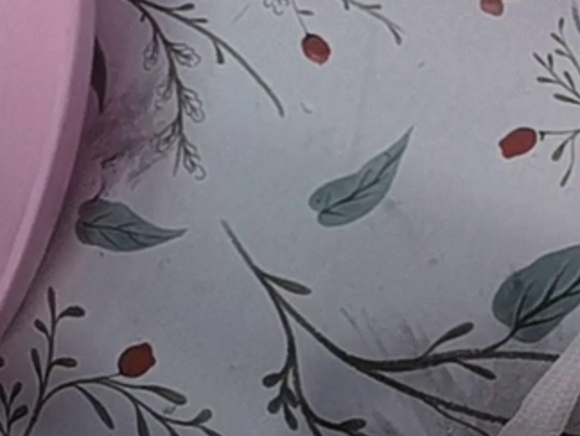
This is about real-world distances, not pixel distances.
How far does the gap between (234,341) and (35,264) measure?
0.164 feet

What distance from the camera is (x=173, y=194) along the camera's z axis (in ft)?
0.47

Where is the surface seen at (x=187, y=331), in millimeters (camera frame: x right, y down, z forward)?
(-24, 26, 138)

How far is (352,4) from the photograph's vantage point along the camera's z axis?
13.2 cm

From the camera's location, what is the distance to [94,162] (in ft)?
0.50

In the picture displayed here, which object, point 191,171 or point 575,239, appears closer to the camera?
point 575,239

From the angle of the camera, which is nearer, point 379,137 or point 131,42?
point 379,137

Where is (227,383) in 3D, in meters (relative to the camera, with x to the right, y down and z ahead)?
(-0.014, 0.037, 0.134)

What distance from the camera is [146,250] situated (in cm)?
14.4

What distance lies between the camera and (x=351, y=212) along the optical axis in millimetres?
128

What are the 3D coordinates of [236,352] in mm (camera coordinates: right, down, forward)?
(-12, 30, 134)

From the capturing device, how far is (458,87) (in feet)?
0.40

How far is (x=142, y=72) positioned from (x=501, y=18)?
8.7cm

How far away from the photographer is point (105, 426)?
0.472 ft

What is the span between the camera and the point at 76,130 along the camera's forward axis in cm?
13.2

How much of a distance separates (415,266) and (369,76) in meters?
0.04

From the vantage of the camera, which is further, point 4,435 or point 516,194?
point 4,435

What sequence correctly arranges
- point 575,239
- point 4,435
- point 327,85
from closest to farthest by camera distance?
point 575,239
point 327,85
point 4,435

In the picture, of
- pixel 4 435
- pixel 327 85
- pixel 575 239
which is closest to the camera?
pixel 575 239

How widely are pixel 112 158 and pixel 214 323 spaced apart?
4.9cm

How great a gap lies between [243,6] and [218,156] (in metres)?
0.04

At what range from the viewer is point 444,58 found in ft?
0.41

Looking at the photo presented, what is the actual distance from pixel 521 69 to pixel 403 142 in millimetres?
30
